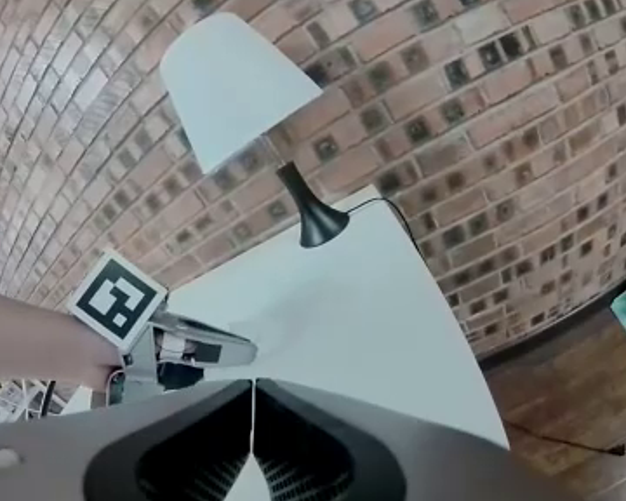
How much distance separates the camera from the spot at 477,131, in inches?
~18.7 inches
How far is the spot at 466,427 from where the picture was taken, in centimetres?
~14.2 centimetres
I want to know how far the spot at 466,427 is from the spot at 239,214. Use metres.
~0.539 metres
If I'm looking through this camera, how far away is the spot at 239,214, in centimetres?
~57.2 centimetres
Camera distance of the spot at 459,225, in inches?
~22.5 inches
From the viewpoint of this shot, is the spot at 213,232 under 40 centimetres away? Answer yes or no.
no
